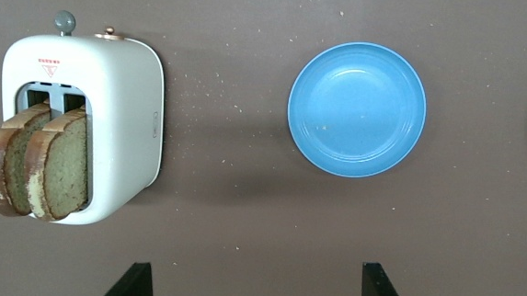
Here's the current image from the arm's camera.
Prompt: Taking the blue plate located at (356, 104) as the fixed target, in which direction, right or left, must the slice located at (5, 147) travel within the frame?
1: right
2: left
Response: 1

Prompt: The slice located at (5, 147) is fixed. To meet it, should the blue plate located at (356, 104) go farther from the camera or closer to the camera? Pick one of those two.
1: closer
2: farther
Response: 1

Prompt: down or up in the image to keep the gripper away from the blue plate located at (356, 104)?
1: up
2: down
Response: 2

